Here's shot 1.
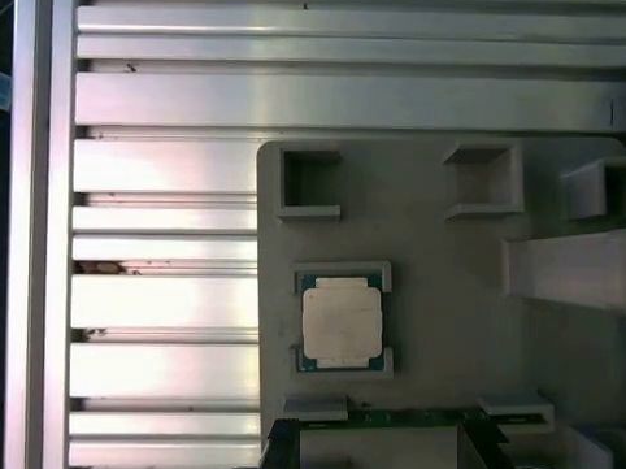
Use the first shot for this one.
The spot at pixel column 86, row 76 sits 31.1cm from the camera.
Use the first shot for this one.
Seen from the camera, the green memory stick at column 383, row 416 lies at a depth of 27.9cm.
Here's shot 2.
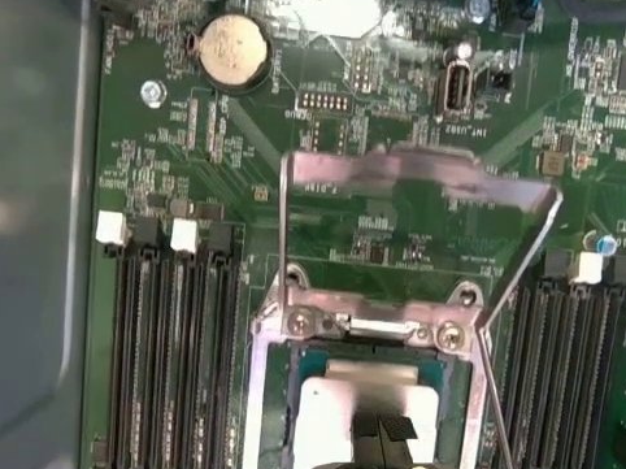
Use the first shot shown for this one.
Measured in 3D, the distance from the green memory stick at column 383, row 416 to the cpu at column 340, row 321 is 5.8cm.
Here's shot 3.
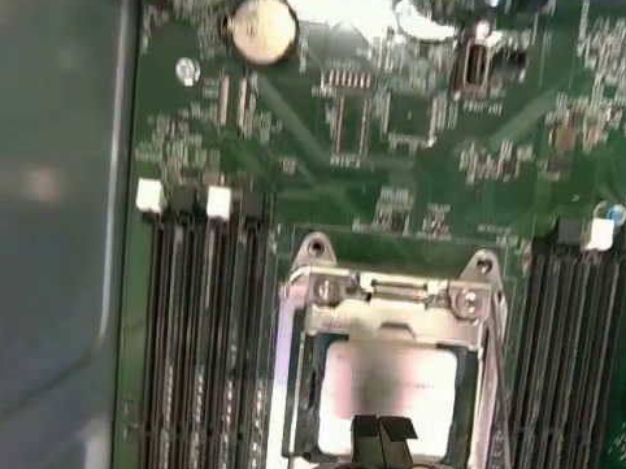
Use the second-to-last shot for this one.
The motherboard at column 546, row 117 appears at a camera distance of 15.6cm.
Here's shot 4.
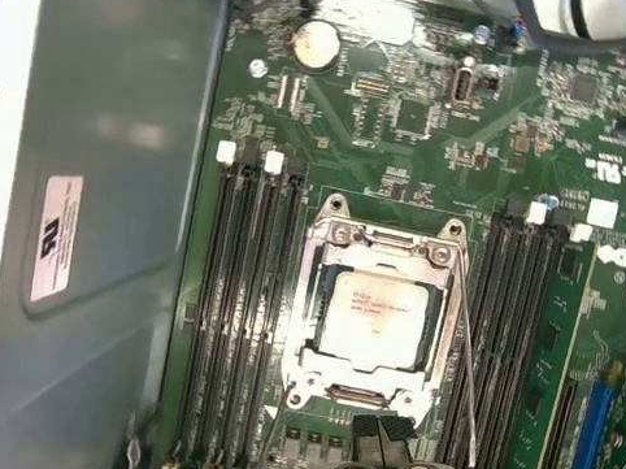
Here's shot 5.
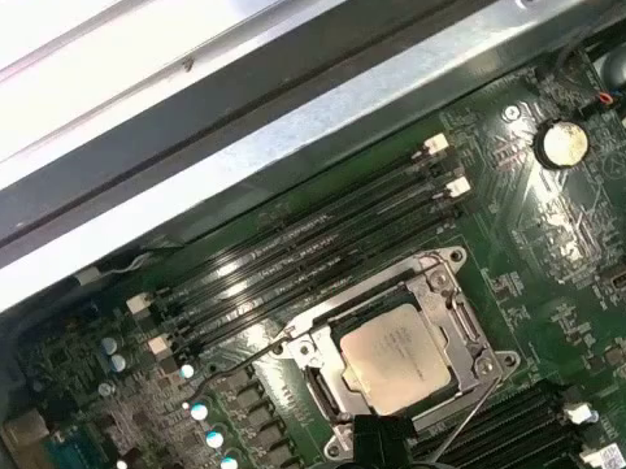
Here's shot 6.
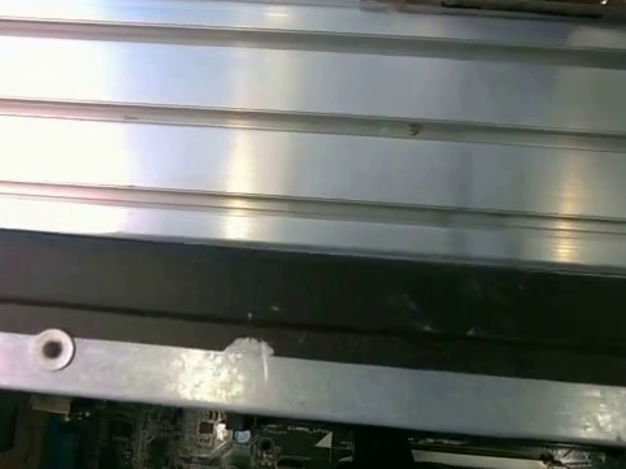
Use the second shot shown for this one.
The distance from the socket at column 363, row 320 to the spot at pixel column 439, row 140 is 6.0cm.
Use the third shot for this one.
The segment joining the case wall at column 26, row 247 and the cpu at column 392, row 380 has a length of 11.2cm.
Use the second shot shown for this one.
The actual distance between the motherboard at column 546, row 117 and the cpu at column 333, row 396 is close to 10.9cm.
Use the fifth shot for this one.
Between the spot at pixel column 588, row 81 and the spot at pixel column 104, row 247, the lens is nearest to the spot at pixel column 104, row 247.
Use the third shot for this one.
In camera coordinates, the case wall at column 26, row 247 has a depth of 12.5cm.
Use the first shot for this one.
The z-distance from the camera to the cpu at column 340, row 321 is 27.8cm.
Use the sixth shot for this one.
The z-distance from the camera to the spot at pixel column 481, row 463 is 19.4cm.
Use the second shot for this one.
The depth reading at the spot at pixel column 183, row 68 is 16.0cm.
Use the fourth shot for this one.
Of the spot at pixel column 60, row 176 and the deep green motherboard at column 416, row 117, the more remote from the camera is the deep green motherboard at column 416, row 117.
